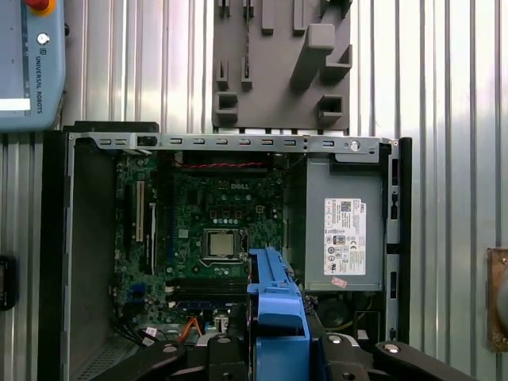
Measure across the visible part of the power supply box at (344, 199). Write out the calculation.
Real size ≈ 14.7 cm
Edge pixels: (344, 142), (344, 289)
Apparent size = 289 - 142 = 147 px
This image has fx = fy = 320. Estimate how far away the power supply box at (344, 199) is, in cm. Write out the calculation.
Distance = focal length · real size / apparent size = 320 · 14.7 / 147 = 32.0 cm
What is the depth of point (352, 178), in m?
0.319
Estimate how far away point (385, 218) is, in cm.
31.4
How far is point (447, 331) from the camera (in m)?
0.478
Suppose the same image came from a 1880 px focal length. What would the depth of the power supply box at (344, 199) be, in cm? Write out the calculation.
Distance = focal length · real size / apparent size = 1880 · 14.7 / 147 = 188.0 cm
